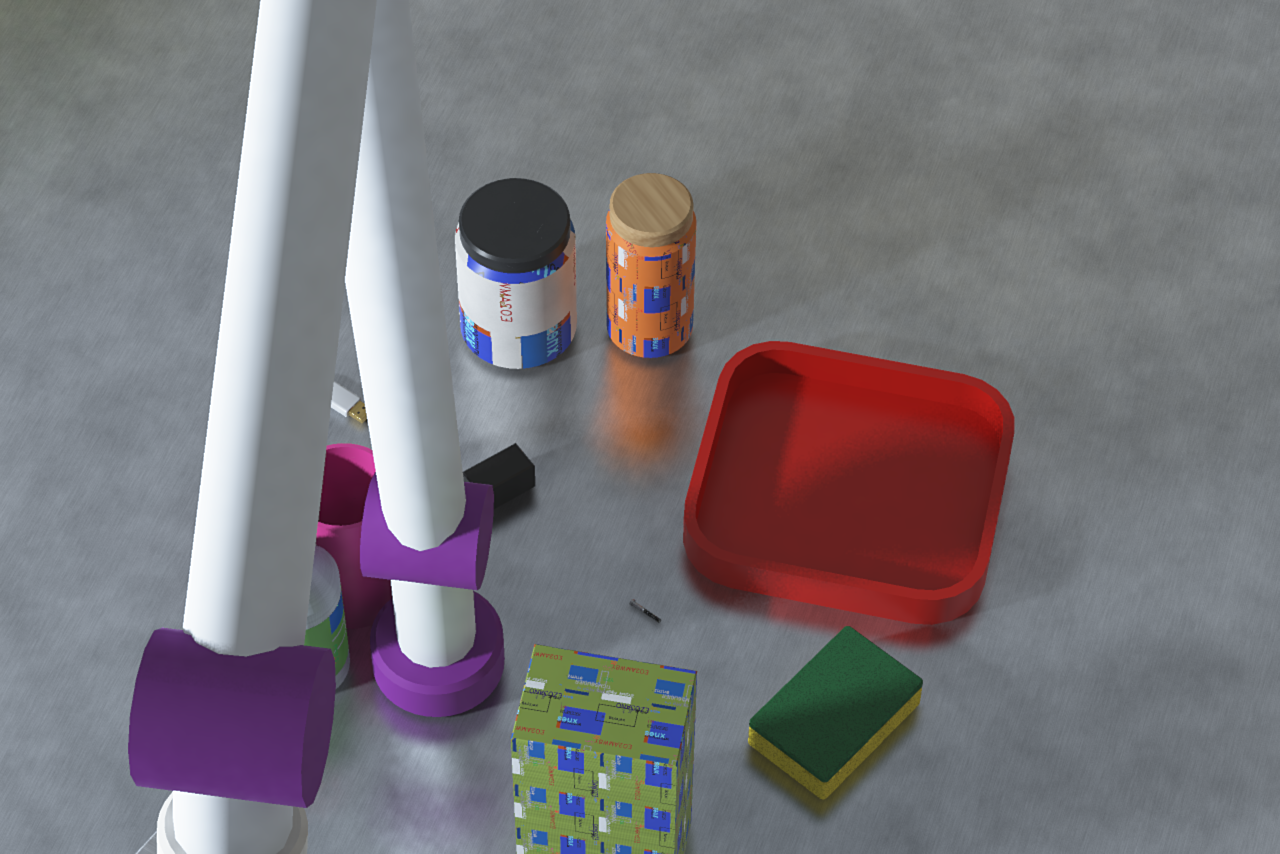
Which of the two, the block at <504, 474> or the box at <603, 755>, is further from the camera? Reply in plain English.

As for the block at <504, 474> and the box at <603, 755>, the farther away is the block.

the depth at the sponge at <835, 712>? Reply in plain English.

The range from the camera to the sponge at <835, 712> is 6.5 feet.

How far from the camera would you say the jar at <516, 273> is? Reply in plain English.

The estimated depth of the jar at <516, 273> from the camera is 6.8 feet.

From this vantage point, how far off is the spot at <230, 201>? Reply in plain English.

The camera sees the spot at <230, 201> at a depth of 7.4 feet.

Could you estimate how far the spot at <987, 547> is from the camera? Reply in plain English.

The spot at <987, 547> is at a depth of 6.7 feet.

